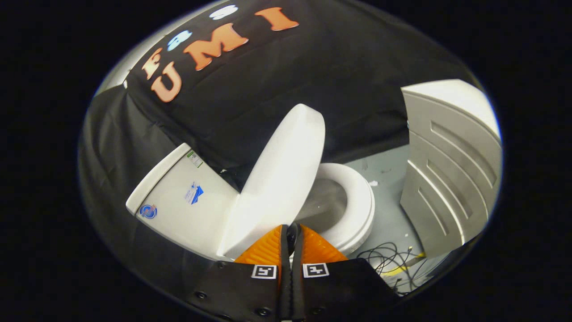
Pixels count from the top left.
### what is distance of the tank at (x=178, y=201) to the camera
31.5 cm

### what is distance of the grey floor at (x=389, y=179) to the camera
58.4 cm

### what is distance of the point at (x=341, y=156) to the camera
98.2 cm

### what is distance of the point at (x=243, y=107) to the camera
78.5 cm

### what is distance of the point at (x=170, y=142) to the camera
89.6 cm

### what is distance of the point at (x=171, y=124) to the camera
86.7 cm

### From this vantage point, how far off is the point at (x=197, y=202)?
37.2 cm

